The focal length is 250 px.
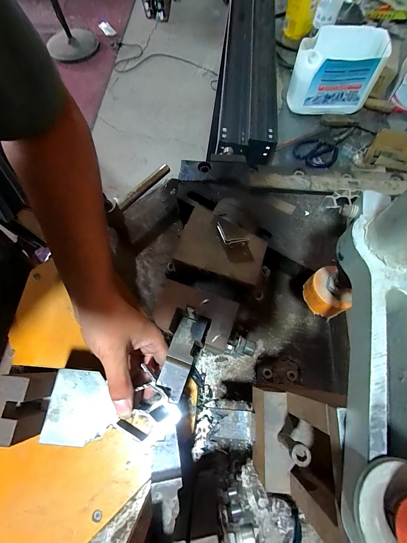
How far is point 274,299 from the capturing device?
0.371 meters

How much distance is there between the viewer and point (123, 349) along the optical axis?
260 millimetres

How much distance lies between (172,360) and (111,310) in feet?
0.288

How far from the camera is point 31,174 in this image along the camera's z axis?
0.271 metres

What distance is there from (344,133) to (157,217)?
1.948 feet

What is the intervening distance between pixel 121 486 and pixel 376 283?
35.1cm

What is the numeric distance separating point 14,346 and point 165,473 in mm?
272

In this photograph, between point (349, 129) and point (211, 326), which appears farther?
point (349, 129)

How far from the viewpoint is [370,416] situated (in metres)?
0.114

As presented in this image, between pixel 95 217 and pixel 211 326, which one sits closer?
pixel 211 326

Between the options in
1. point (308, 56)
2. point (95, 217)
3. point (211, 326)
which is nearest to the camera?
point (211, 326)

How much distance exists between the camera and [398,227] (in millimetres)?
135

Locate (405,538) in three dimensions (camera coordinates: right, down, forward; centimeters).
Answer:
(7.1, 9.4, 8.7)

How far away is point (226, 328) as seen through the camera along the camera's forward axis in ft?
0.787

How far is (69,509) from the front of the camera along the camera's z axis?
0.286 m

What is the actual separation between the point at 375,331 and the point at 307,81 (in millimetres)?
730

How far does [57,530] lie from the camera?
0.280m

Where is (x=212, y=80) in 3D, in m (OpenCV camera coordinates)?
(0.072, -1.533, 1.988)

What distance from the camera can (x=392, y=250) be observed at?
0.139 meters

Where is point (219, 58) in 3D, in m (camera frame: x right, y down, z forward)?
(0.134, -1.803, 2.093)

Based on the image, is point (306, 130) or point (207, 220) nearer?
point (207, 220)

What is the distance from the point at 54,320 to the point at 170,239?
0.213 meters

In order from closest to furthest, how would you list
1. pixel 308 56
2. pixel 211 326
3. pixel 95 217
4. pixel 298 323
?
1. pixel 211 326
2. pixel 95 217
3. pixel 298 323
4. pixel 308 56
